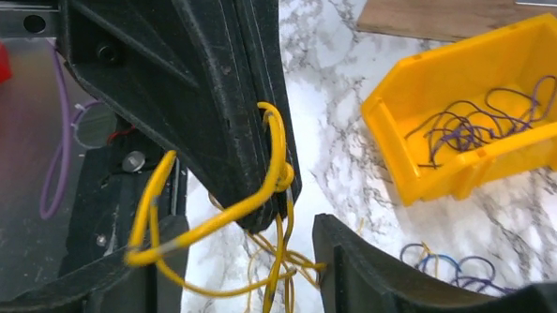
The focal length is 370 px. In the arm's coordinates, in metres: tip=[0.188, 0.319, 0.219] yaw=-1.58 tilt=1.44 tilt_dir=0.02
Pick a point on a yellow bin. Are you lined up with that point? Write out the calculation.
Yellow bin: at (469, 125)
Where the gripper would land if it went straight down: (250, 223)
Offset right in the image ≈ 0.177 m
Offset up in the image ≈ 0.174 m
Image right, in the arm's axes = (cos(yaw), sin(yaw)) = (cos(-1.58), sin(-1.58)) = (-0.009, -1.000)
Image up, in the arm's axes = (-sin(yaw), cos(yaw)) = (1.000, -0.009)
Move = offset right × image right + offset up × image up = 0.177 × (-0.009, -1.000) + 0.174 × (1.000, -0.009) = (0.172, -0.179) m
Target = tip + move = (0.188, 0.319) + (0.172, -0.179) = (0.360, 0.140) m
Distance to move = √(0.172² + (-0.179)²) = 0.248 m
Lined up (within 0.02 m)? 0.248 ≥ 0.02, so no
